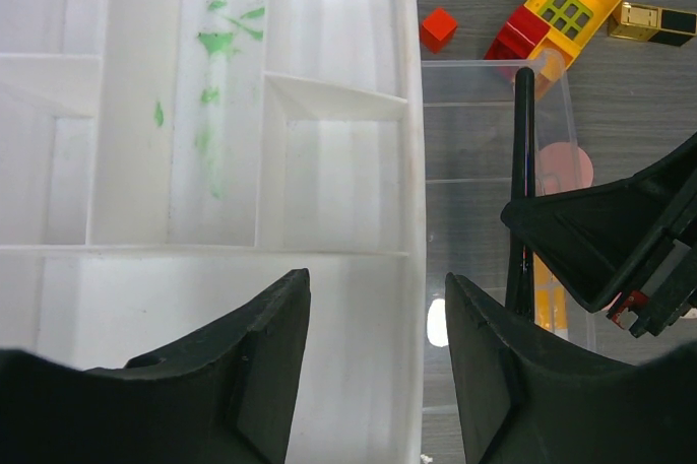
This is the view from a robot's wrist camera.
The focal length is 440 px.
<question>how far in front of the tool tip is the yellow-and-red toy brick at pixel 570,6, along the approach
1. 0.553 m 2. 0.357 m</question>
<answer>2</answer>
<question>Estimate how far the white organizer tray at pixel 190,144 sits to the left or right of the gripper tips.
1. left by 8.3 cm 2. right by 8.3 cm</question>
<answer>1</answer>
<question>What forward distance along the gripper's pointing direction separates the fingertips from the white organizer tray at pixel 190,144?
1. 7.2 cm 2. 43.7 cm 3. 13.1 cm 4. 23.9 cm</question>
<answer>1</answer>
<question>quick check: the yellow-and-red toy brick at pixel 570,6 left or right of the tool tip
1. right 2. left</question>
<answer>1</answer>
